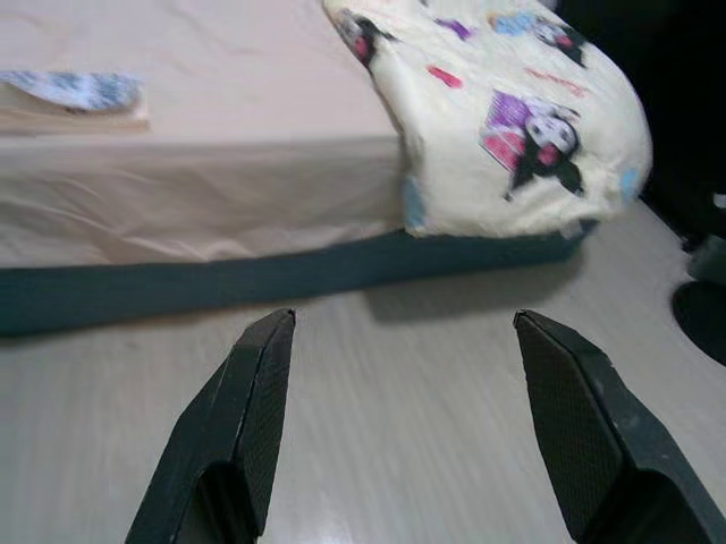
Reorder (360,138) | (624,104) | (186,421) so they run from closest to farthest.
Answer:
1. (186,421)
2. (360,138)
3. (624,104)

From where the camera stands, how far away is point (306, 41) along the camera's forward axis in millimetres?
989

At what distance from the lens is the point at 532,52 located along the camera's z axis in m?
1.069

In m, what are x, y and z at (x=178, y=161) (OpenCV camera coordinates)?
(-0.291, -0.167, 0.721)

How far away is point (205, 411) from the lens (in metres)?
0.074

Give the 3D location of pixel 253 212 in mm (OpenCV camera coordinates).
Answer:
(-198, -99, 824)

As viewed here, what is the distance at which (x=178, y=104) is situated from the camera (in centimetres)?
75.7

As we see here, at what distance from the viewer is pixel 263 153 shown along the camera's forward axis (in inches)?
29.95

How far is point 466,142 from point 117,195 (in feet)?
1.902

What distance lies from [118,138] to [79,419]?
49.7 cm

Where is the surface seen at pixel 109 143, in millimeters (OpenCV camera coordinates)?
(-377, -184, 678)

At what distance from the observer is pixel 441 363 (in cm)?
100.1

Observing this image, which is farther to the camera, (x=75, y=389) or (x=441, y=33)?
(x=441, y=33)

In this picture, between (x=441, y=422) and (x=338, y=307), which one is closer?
(x=441, y=422)

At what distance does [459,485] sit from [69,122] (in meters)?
0.855

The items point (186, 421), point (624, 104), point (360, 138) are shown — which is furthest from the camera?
point (624, 104)

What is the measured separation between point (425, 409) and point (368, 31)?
0.782 m

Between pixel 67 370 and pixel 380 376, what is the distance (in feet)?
1.982

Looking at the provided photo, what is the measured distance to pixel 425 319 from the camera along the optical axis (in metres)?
1.087

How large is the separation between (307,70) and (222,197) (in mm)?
319

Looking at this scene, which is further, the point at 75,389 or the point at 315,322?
the point at 315,322

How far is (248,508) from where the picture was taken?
72mm

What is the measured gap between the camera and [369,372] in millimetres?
958
